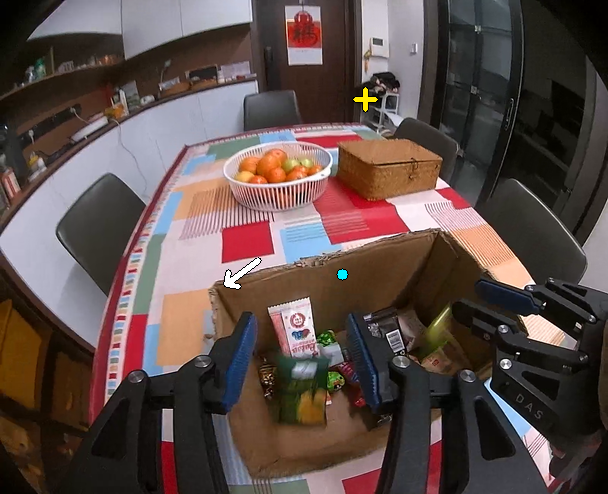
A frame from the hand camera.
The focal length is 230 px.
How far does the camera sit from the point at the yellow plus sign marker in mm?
1821 millimeters

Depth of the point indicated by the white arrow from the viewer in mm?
176 millimeters

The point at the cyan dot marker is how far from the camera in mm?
206 millimeters

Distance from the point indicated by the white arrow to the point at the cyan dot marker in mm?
100 millimeters

